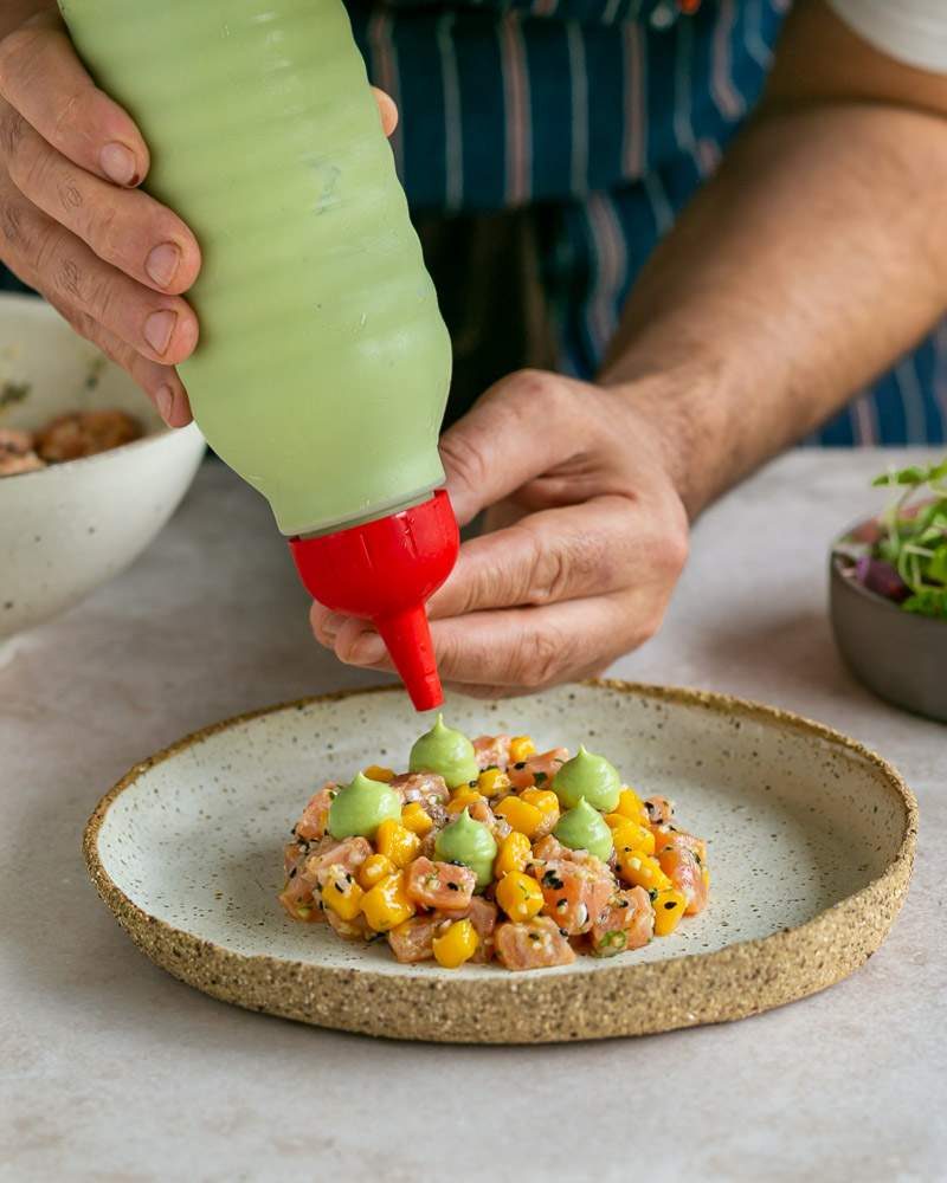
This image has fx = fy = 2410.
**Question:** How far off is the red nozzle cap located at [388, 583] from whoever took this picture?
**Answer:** 655 millimeters

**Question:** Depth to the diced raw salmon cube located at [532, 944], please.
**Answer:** 655 millimeters

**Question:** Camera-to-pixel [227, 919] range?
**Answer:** 698 millimeters

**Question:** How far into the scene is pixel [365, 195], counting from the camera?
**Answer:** 621 millimeters

